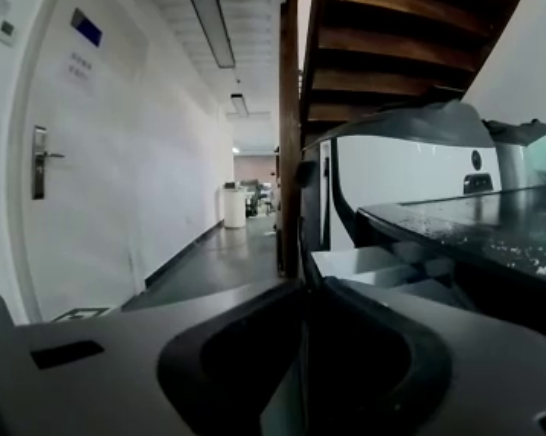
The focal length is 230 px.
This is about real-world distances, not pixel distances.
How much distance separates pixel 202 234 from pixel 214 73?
8.678ft

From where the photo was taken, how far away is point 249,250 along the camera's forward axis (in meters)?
3.364

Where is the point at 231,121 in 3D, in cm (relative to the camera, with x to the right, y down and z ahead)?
(-97.0, -208.2, 479.3)

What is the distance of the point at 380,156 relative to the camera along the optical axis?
0.509 metres

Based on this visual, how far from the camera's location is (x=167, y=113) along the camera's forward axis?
7.772 ft

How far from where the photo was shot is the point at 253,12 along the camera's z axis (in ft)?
6.122

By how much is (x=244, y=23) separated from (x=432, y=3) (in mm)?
2071

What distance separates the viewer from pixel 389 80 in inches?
51.25

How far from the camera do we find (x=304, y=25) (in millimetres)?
1395

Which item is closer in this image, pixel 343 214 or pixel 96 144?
pixel 343 214

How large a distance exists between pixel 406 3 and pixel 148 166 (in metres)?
2.449

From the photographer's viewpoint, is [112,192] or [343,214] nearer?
[343,214]

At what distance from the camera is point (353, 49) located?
105.0 cm

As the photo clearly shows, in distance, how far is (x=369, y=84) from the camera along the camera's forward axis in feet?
4.294

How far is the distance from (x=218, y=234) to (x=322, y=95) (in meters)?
3.374

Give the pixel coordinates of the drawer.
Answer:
[377, 264]

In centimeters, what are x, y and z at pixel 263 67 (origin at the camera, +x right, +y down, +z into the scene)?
(-21.9, -231.8, 313.9)

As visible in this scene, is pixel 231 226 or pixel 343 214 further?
pixel 231 226
